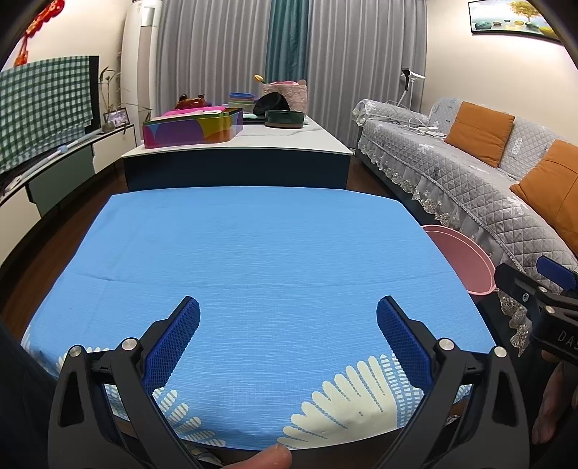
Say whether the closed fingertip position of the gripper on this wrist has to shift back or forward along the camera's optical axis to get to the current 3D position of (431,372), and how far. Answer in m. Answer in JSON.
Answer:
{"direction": "back", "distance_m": 0.076}

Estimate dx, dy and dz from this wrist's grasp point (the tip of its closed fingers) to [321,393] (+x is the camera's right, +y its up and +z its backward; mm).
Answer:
(30, -113, -37)

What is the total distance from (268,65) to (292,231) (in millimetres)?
2105

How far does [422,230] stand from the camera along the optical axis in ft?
1.359

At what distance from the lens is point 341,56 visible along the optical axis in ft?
5.420

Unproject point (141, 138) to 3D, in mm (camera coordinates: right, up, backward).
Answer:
(-1333, 873, -1534)

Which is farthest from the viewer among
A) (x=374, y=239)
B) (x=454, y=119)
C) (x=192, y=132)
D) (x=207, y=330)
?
(x=454, y=119)

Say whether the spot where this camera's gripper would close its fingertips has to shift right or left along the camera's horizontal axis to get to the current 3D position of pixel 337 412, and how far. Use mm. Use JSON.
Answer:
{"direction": "right", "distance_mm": 44}

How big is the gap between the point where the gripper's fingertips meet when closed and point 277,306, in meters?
0.131

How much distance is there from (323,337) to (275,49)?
92.44 inches

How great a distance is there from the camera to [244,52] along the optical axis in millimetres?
1596

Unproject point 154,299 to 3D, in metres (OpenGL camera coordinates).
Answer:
(-0.172, -0.082, -0.238)

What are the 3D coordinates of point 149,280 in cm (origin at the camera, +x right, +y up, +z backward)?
(-19.5, -6.3, -26.1)

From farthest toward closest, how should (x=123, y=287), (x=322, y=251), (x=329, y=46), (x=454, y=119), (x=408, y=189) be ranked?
(x=329, y=46)
(x=454, y=119)
(x=408, y=189)
(x=322, y=251)
(x=123, y=287)

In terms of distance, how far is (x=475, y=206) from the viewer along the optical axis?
0.570m

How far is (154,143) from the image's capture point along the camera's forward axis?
461 millimetres

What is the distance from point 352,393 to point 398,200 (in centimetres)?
129.2

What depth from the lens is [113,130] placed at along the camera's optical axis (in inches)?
45.99

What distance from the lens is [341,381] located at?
17.8 centimetres

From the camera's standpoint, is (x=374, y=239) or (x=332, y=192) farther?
(x=332, y=192)

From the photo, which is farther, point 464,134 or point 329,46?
point 329,46

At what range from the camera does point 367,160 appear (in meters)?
1.587

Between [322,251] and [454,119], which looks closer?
[322,251]

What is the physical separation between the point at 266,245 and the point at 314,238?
0.263 ft

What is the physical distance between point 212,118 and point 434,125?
192.8cm

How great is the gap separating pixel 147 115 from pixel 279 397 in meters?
2.131

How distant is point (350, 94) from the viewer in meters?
1.898
